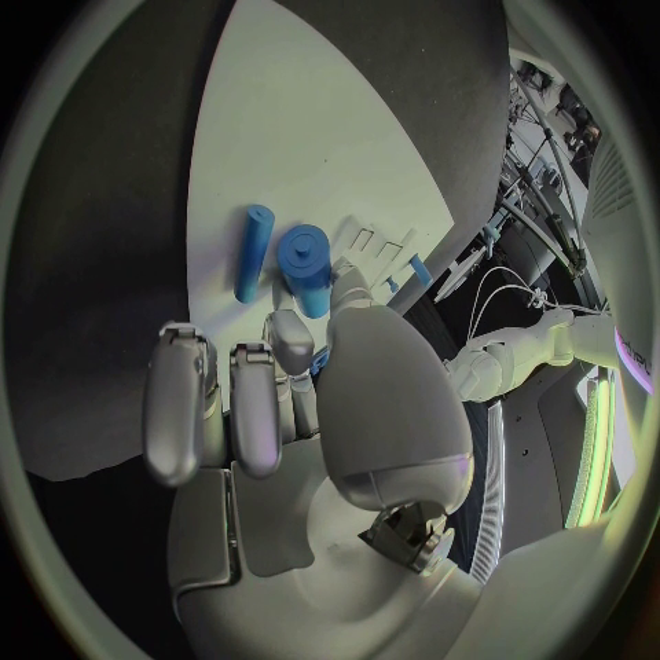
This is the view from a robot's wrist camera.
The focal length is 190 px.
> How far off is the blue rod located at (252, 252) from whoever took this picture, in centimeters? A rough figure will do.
9 centimeters
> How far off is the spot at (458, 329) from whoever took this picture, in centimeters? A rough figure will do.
224 centimeters
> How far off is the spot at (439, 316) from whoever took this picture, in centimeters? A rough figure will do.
240 centimeters
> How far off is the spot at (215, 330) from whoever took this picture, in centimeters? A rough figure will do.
13 centimeters
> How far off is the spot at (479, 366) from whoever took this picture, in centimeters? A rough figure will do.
27 centimeters
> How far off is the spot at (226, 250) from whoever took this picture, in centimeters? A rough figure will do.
9 centimeters
